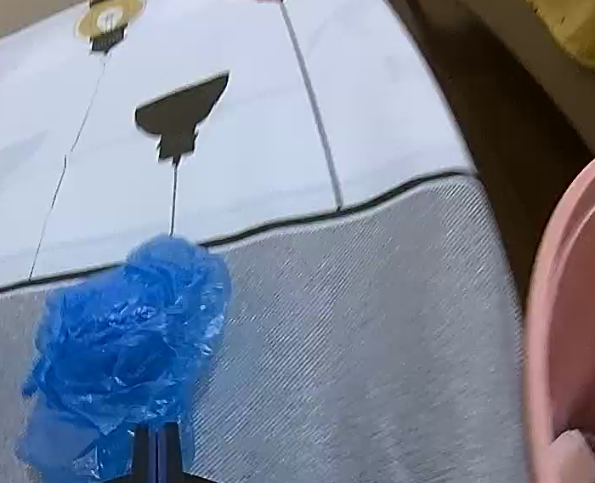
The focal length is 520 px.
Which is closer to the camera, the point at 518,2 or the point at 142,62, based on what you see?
the point at 142,62

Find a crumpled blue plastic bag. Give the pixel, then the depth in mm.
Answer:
(124,352), 142 mm

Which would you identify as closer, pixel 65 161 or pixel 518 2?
pixel 65 161

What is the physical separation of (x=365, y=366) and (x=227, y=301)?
2.06 inches

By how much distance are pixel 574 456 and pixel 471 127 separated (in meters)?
0.591

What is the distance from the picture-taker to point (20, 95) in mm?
353

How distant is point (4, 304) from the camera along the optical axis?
0.199 metres

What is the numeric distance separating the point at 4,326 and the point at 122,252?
60 millimetres

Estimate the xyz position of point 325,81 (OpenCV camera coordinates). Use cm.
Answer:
(1.7, -7.8, 24.7)

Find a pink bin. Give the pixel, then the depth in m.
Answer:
(571, 232), 0.174 m

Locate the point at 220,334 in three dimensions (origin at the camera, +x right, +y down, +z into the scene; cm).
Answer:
(-2.4, 2.9, 16.2)

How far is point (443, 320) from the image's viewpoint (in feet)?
0.484

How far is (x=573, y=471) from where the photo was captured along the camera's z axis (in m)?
0.292

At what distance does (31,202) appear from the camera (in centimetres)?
24.7

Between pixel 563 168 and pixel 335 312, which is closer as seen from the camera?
pixel 335 312

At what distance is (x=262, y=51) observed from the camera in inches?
11.19

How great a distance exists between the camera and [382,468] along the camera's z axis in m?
0.123

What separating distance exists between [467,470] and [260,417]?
6.1 cm

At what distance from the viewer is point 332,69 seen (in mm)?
253
